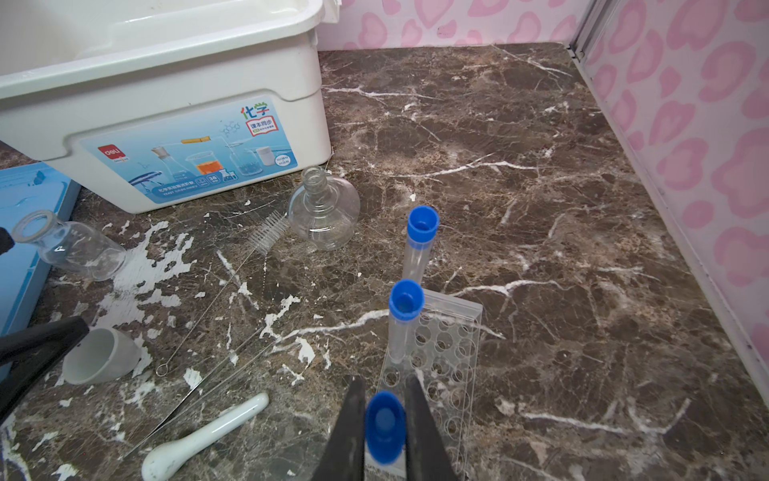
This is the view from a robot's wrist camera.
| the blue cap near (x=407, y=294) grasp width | 0.6 inches |
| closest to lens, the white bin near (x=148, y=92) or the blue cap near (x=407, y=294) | The blue cap |
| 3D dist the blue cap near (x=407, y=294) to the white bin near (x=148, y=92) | 11.1 inches |
